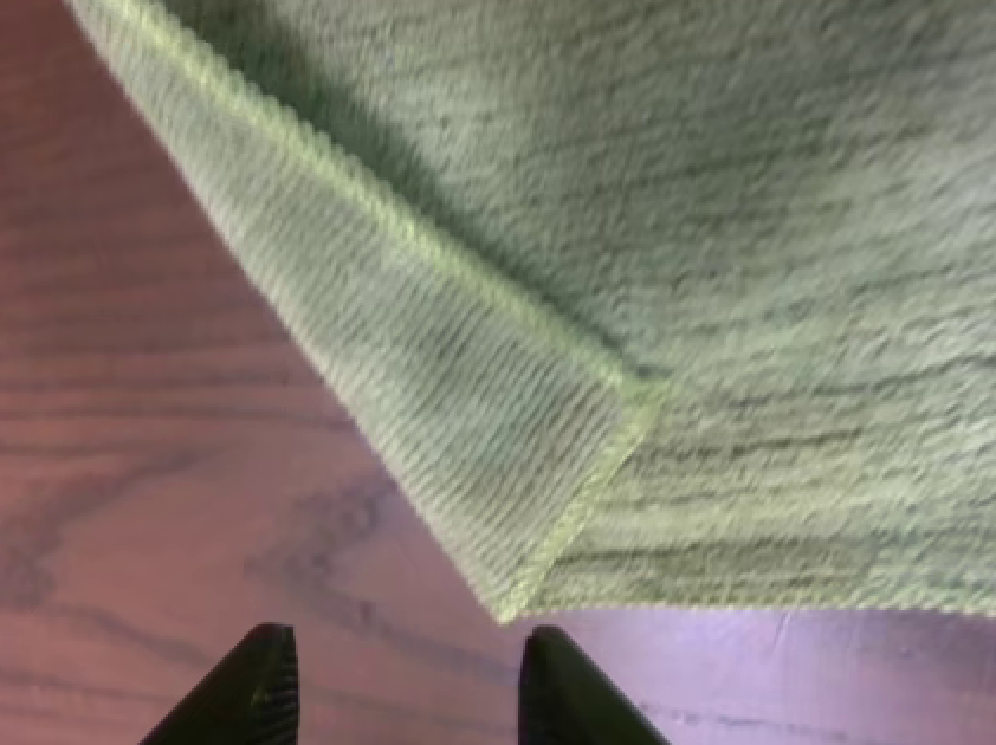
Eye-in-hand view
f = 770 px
Can you tell me how I should move the hand, sideways, vertically and forward or back, to get to the cloth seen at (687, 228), in centimeters? 4.3 to the right / 4.4 up / 4.2 forward
